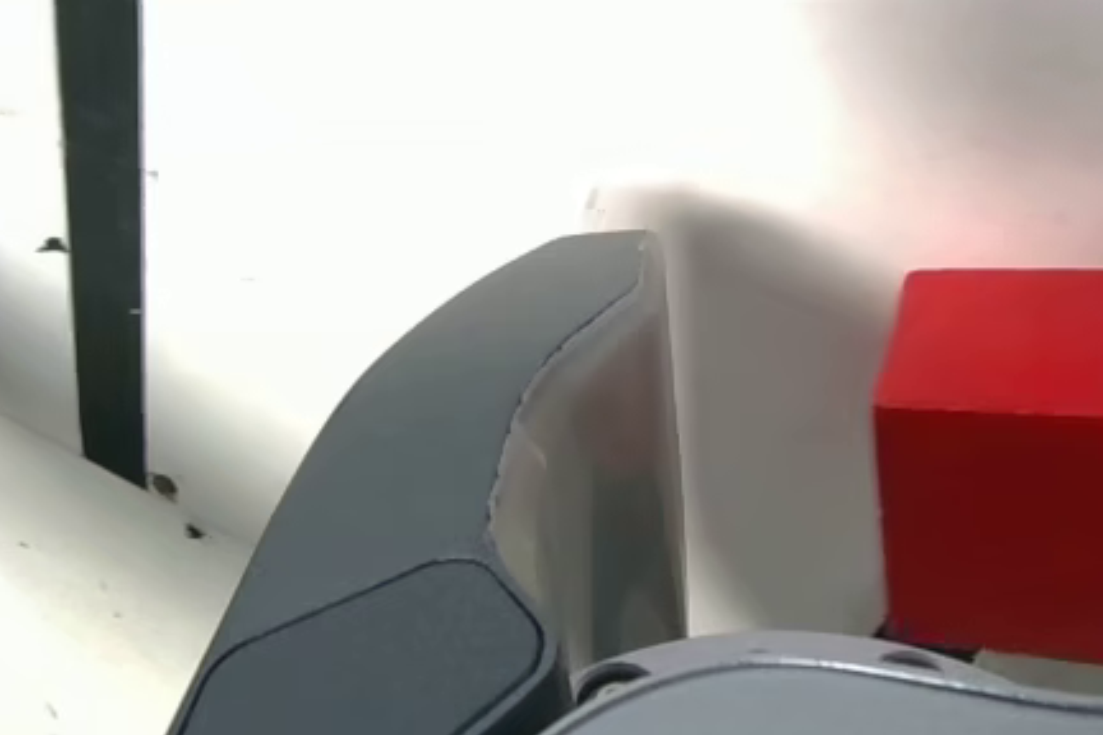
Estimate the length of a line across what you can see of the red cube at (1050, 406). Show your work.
Actual span: about 5.4 cm
Edges: (1023, 655), (1065, 272)
Span in the image = sqrt((1065 - 1023)^2 + (655 - 272)^2) = 385 px
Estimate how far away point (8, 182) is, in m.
0.214
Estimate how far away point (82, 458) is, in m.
0.256
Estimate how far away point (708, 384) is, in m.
0.180
